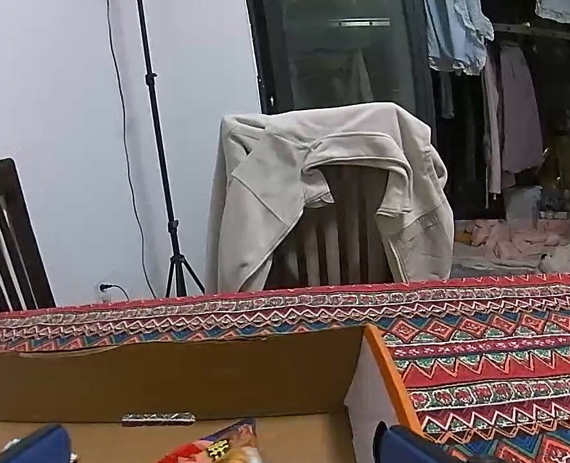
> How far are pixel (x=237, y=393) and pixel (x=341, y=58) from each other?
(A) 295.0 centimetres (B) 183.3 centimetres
(B)
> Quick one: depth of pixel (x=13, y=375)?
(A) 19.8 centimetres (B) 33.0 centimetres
(B)
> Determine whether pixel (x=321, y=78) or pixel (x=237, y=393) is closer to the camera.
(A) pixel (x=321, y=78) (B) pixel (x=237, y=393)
(B)
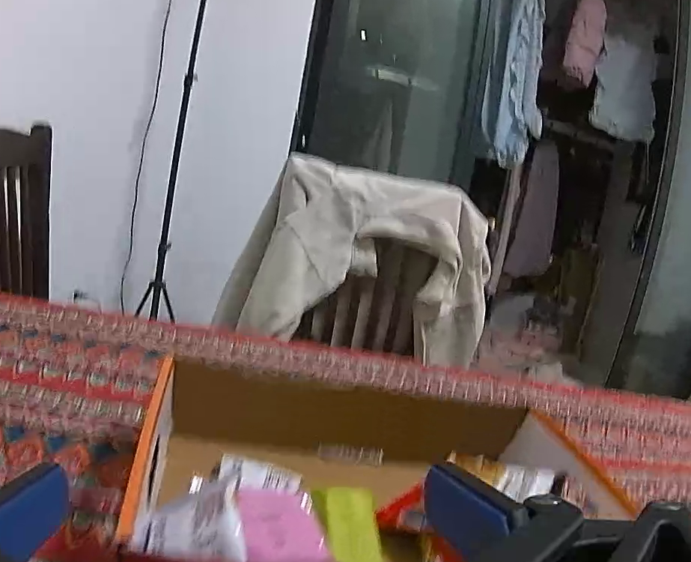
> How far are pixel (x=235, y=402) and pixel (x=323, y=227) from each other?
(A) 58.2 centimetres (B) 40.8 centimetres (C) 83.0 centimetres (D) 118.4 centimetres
(C)
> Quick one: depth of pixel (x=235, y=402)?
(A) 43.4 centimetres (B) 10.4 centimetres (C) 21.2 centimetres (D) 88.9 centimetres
(A)
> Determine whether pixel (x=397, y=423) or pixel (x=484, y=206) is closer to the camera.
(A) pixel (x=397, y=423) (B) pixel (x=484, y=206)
(A)
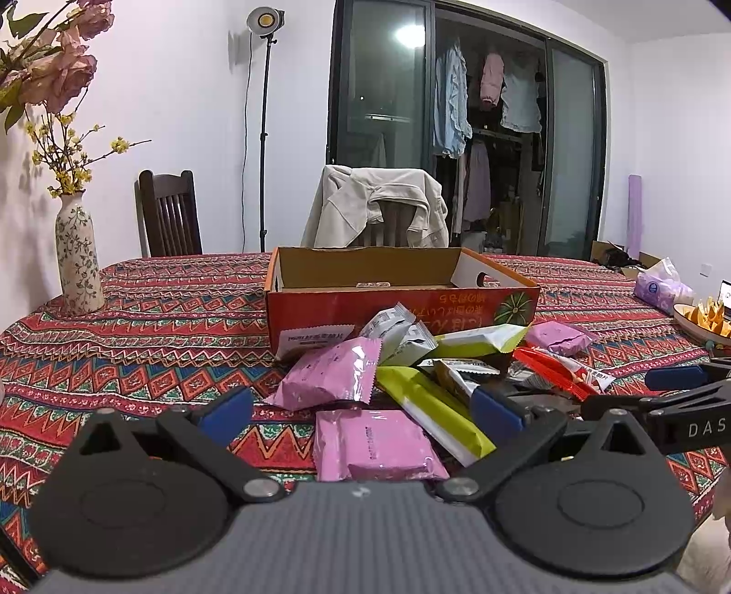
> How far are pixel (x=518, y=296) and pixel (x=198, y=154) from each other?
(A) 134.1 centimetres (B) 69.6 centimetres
(A)
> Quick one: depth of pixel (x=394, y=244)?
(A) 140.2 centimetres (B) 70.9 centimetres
(A)
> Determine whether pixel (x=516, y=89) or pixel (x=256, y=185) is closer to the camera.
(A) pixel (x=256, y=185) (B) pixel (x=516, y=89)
(A)
